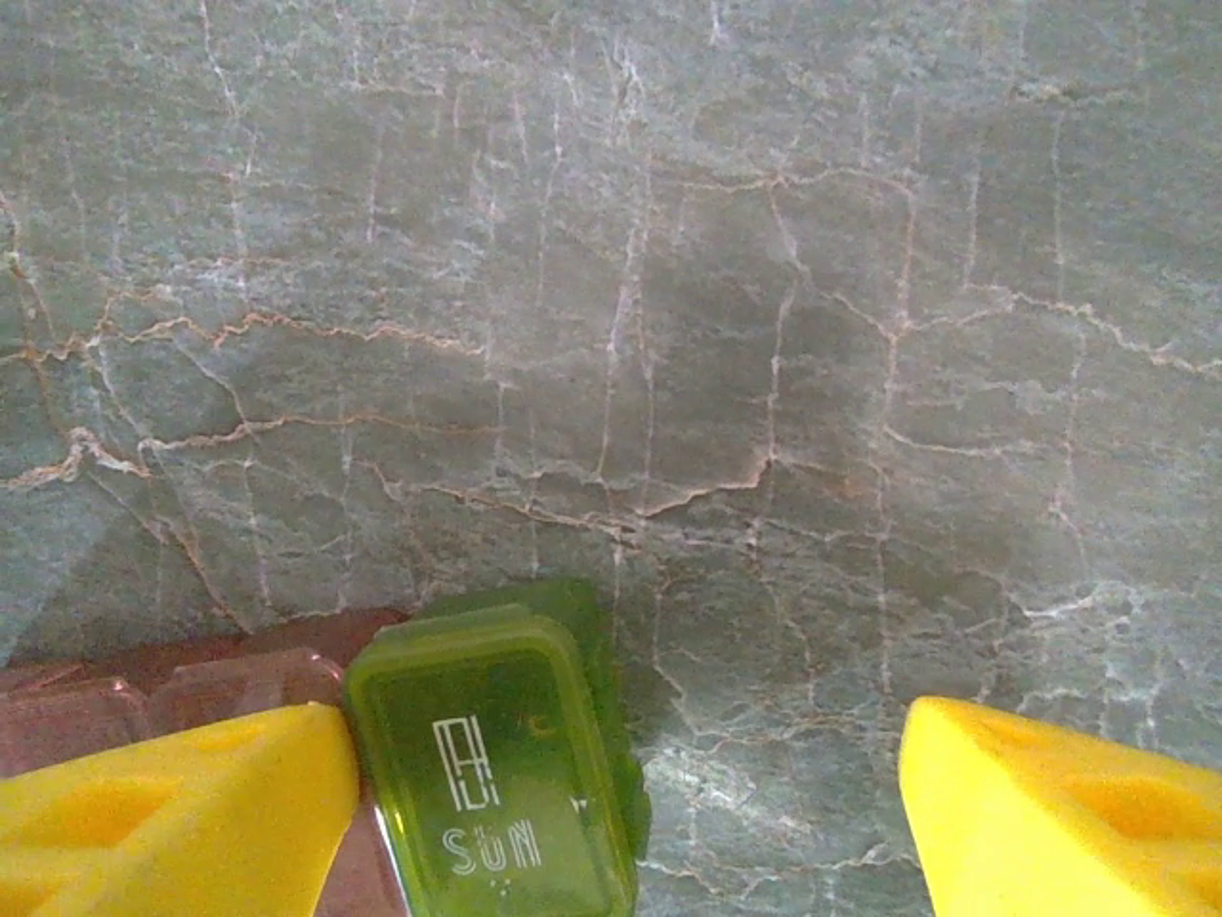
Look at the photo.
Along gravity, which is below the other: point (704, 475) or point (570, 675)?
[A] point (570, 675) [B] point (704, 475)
B

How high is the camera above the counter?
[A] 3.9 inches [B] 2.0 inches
A

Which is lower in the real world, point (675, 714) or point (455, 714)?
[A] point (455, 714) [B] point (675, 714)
B

